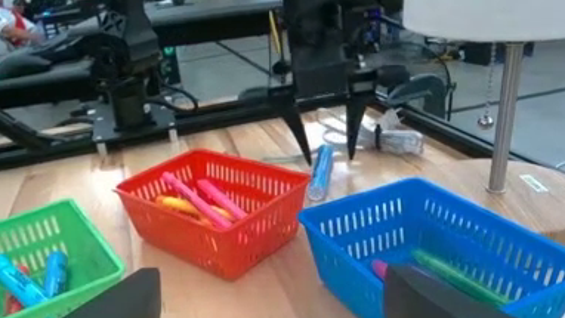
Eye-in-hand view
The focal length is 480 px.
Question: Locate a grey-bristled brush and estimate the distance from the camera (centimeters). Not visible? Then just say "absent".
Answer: absent

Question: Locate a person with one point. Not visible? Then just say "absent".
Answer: (0, 6)

